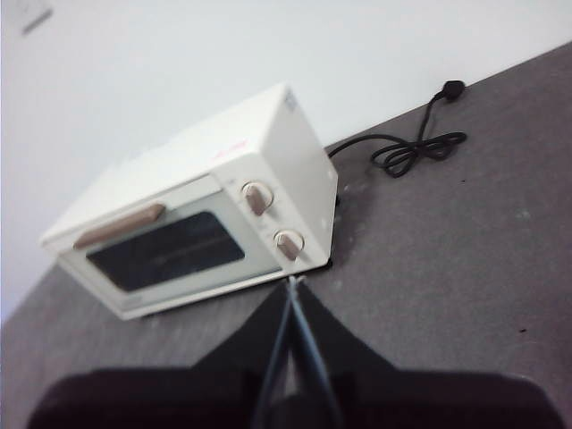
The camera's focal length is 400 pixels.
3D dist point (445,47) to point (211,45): 42 cm
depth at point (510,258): 42 cm
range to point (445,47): 71 cm
